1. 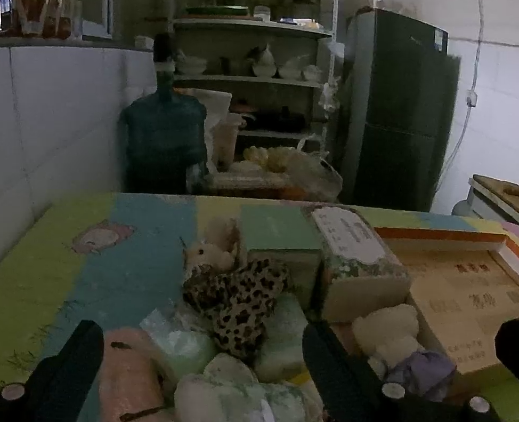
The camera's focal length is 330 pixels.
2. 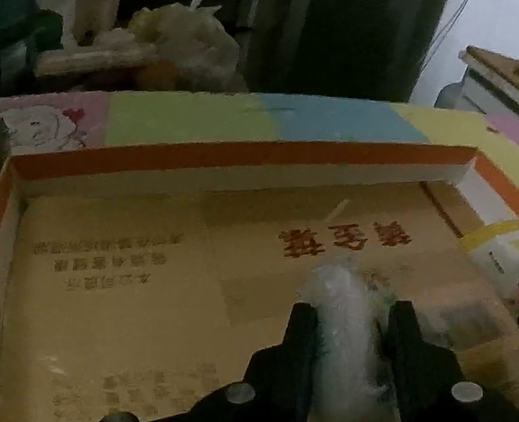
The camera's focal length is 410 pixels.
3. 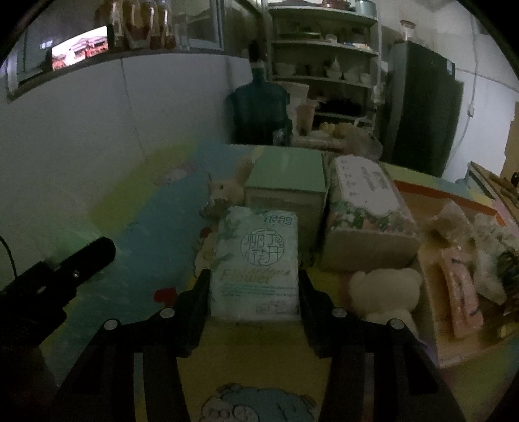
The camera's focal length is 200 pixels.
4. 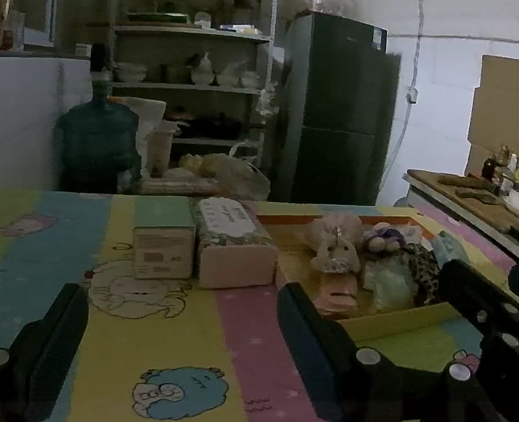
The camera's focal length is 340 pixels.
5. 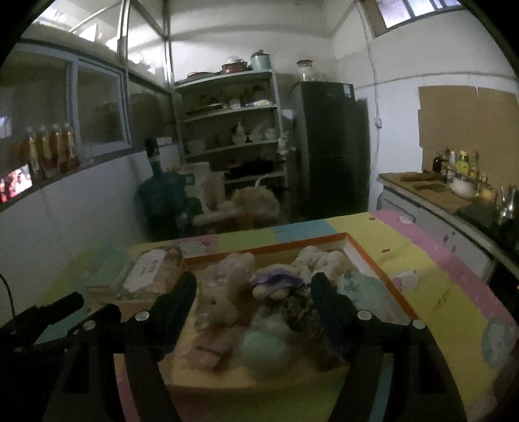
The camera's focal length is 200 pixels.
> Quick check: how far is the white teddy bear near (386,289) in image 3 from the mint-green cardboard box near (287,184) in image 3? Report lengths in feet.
0.4 feet
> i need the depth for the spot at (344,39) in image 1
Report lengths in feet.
6.9 feet
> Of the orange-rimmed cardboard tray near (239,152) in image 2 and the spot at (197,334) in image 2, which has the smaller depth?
the spot at (197,334) in image 2
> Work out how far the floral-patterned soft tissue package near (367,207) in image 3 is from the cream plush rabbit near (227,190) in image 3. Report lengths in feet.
0.4 feet
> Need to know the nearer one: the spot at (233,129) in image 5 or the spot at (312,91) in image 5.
the spot at (312,91) in image 5
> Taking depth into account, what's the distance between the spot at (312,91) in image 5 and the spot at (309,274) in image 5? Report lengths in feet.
5.9 feet
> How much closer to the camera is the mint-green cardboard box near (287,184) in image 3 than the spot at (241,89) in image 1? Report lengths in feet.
6.3 feet
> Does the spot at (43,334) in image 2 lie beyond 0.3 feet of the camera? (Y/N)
Y
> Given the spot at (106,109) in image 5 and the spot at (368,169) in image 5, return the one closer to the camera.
the spot at (106,109) in image 5
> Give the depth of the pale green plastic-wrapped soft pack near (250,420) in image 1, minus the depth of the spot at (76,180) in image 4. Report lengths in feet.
-2.9 feet
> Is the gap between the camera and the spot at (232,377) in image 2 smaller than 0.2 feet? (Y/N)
N
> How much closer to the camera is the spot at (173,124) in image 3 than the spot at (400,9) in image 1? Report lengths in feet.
5.2 feet
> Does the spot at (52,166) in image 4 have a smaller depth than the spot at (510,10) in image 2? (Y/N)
Y
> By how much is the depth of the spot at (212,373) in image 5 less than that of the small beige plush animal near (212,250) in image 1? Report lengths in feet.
0.5 feet
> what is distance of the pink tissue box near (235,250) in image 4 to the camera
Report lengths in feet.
1.2 feet
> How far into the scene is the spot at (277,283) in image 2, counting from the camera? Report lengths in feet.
0.6 feet
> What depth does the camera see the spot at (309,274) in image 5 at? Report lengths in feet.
0.8 feet
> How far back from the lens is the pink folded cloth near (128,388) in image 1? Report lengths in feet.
0.6 feet
